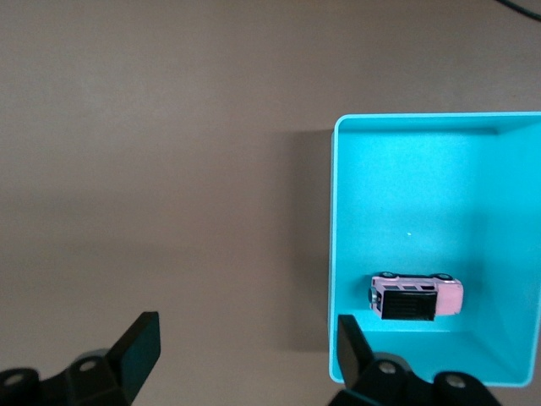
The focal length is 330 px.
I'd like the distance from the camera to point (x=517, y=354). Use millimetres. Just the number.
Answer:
384
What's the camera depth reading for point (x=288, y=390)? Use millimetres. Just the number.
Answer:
517
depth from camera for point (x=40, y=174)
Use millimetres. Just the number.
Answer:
476
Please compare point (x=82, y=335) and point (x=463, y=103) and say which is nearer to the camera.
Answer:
point (x=463, y=103)
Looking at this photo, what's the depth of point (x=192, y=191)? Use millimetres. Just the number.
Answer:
469
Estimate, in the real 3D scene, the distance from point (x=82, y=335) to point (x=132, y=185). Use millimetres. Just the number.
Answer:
261
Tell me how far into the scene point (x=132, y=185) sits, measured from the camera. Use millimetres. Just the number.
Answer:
472
